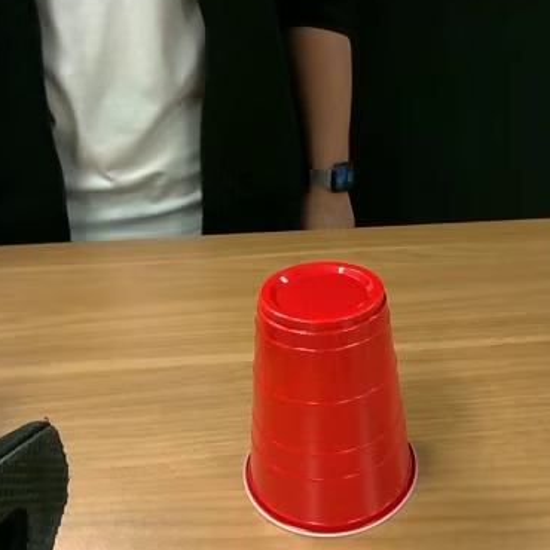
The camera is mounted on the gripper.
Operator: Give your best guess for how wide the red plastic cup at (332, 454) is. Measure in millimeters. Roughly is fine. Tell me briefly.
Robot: Around 75 millimeters, I'd say.
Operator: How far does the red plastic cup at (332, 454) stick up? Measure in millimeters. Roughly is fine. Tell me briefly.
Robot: Its top is 115 millimeters up.
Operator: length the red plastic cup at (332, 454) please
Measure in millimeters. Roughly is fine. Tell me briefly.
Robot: Roughly 137 millimeters at its longest.
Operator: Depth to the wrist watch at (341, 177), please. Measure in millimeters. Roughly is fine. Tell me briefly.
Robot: The camera is 674 millimeters from the wrist watch at (341, 177).
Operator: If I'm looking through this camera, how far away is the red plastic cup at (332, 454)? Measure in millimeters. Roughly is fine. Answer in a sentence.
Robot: The camera is 273 millimeters from the red plastic cup at (332, 454).
